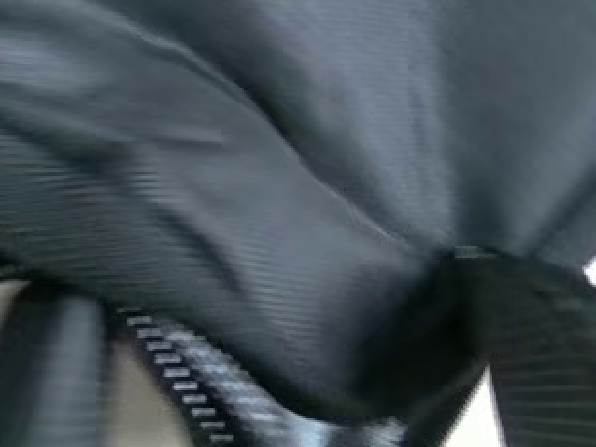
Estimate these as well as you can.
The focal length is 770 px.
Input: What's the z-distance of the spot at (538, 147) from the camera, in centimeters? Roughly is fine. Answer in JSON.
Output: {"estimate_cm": 11}
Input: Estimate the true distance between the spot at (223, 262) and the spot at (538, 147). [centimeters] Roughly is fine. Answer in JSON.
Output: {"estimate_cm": 5}
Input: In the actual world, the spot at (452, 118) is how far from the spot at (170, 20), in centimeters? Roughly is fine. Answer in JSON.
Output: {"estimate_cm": 4}
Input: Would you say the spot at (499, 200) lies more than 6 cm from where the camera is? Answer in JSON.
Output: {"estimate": true}
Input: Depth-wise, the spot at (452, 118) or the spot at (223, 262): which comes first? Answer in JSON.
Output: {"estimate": "spot at (223, 262)"}
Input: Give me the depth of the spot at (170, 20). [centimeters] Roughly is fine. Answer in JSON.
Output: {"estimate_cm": 9}
